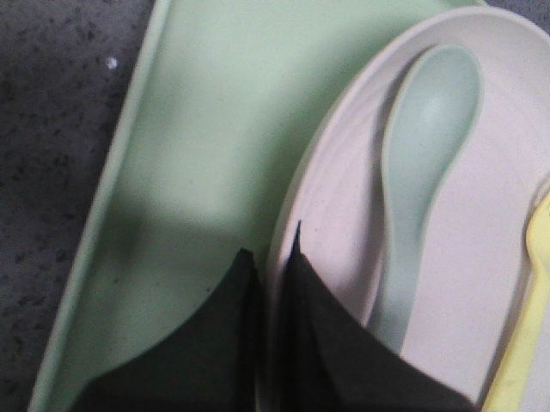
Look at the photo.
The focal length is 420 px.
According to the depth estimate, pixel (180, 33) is 12 centimetres from the camera.
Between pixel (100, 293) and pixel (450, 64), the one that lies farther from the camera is pixel (450, 64).
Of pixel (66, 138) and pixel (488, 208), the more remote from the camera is pixel (488, 208).
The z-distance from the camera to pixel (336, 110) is 12 centimetres.
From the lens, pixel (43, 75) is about 10 centimetres away.
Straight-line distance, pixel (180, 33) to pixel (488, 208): 16 centimetres.
